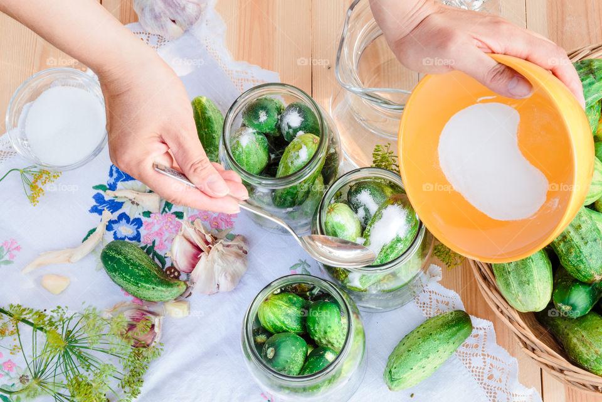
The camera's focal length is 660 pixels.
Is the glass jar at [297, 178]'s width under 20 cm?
Yes
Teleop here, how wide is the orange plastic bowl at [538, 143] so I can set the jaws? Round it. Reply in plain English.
It measures about 15 cm.
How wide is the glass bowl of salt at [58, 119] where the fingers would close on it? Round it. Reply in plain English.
I'd say 10 cm.
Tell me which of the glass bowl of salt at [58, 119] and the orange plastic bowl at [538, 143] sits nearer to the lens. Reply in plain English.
It looks like the orange plastic bowl is nearer.
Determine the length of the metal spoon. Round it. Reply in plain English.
It's 18 cm long.
